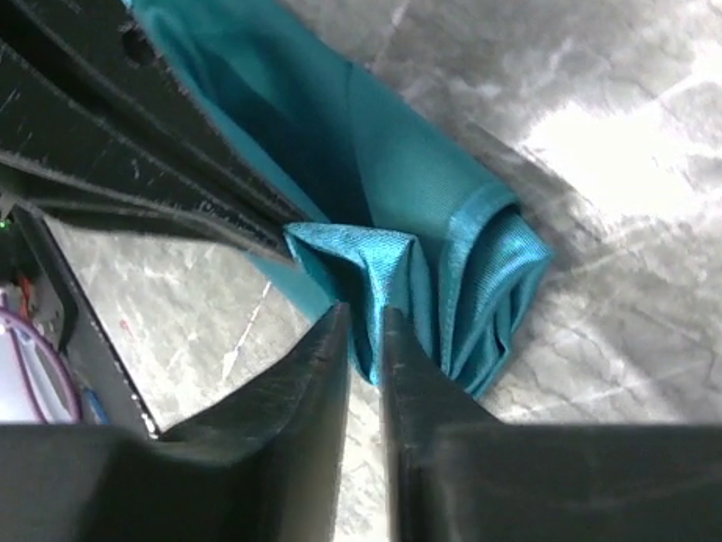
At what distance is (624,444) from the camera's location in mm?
33

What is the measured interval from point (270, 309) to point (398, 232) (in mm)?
130

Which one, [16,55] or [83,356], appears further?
[83,356]

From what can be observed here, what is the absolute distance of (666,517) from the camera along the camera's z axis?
3.1 centimetres

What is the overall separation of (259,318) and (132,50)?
163mm

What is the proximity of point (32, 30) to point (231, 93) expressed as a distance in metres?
0.115

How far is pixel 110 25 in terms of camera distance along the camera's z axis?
0.440 feet

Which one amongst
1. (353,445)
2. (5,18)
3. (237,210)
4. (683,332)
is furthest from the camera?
(353,445)

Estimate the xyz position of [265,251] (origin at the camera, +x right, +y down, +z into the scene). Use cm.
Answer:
(-2.8, -0.6, 18.4)

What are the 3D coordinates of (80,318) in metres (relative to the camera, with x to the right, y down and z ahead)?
(-0.204, 0.035, 0.456)

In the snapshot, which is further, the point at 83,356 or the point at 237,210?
the point at 83,356

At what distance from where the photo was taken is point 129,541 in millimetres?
39

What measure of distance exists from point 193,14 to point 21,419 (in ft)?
1.855

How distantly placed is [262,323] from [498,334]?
0.137 meters

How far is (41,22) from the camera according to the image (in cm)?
12.1

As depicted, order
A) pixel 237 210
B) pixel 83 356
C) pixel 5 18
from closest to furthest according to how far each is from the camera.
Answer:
pixel 5 18, pixel 237 210, pixel 83 356

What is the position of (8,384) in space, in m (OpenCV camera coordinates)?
(-0.372, 0.120, 0.666)

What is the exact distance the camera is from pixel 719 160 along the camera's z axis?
13.5cm

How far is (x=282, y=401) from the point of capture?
89 millimetres

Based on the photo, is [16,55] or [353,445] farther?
[353,445]

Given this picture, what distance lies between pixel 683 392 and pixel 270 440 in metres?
0.123

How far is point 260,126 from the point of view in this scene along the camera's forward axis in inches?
8.88

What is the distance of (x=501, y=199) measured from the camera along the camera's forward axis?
160mm
